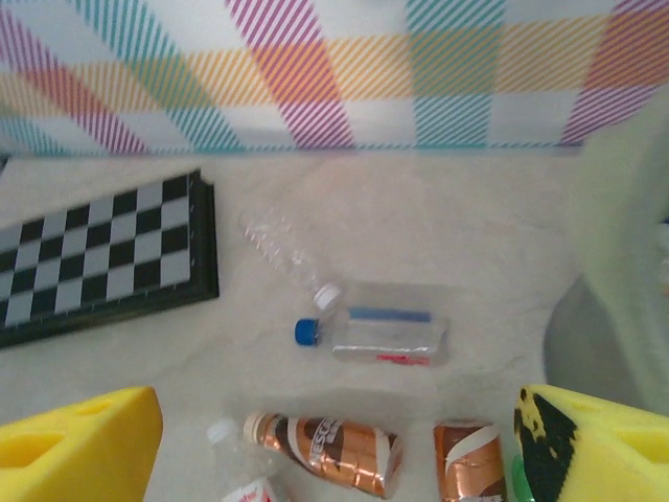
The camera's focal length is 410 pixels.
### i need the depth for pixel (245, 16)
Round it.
about 16 in

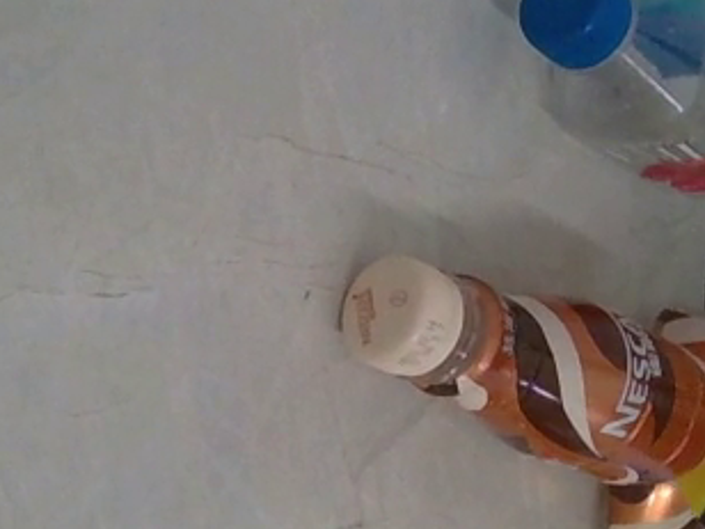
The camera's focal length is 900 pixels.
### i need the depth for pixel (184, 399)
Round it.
about 9 in

